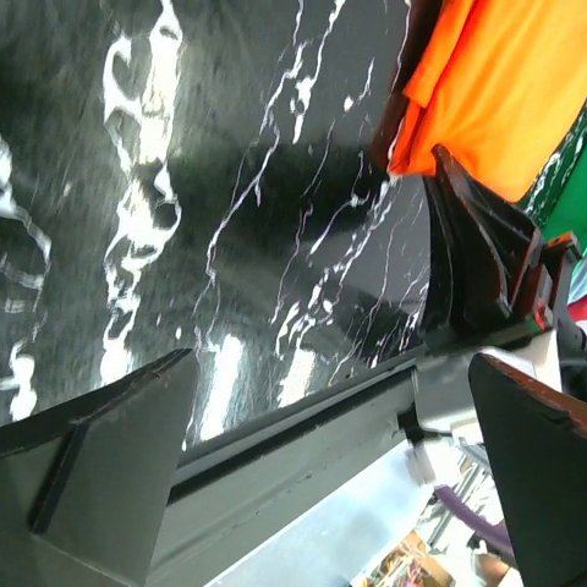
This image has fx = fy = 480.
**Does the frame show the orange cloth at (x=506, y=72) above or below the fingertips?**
above

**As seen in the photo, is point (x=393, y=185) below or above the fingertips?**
above

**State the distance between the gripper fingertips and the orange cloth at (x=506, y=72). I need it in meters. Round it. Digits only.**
0.22

